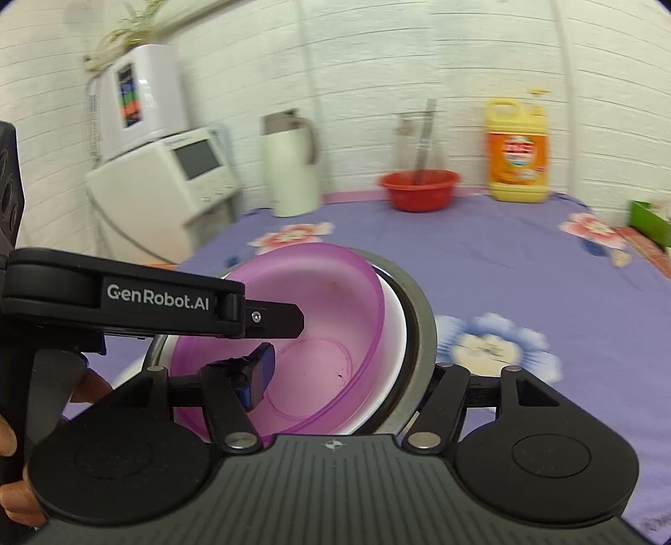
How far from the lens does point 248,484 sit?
0.146ft

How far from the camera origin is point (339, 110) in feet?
2.32

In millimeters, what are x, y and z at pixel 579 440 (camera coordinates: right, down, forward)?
(52, 36, 44)

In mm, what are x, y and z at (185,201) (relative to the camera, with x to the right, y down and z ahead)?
(-358, -174, 672)

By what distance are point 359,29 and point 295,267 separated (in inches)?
29.19

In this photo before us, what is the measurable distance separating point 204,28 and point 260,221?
2.073ft

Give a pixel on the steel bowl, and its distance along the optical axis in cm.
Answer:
[419,302], 11.5 cm

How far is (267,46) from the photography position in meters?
0.65

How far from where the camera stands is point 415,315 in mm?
110

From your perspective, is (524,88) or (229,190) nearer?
(524,88)

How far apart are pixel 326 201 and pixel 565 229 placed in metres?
0.56

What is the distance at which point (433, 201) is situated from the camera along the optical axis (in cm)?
58.9

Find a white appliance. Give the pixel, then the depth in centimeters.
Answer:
(167, 184), 65.7 centimeters

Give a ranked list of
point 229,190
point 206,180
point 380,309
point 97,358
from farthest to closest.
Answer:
1. point 229,190
2. point 206,180
3. point 97,358
4. point 380,309

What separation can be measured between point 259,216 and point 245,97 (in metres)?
0.35

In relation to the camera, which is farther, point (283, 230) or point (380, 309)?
point (283, 230)

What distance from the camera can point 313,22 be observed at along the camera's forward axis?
596 mm

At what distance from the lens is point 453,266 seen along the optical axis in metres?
0.40

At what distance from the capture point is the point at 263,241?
60.0cm
